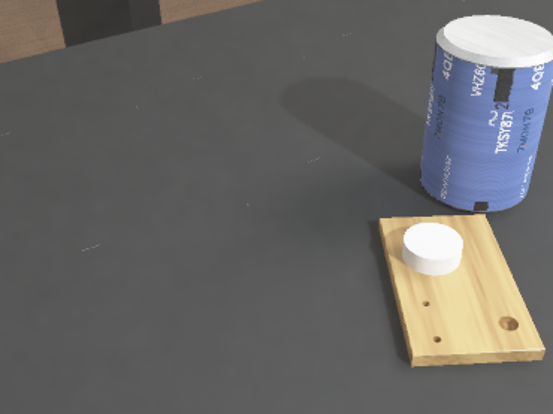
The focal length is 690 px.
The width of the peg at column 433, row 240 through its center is 34 mm.
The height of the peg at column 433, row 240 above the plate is 12 mm.
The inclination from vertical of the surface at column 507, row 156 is 0°.
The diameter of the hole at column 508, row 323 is 11 mm.
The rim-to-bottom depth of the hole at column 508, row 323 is 5 mm.
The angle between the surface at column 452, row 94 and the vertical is 0°.
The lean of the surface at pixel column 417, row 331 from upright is 90°.
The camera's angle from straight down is 54°.
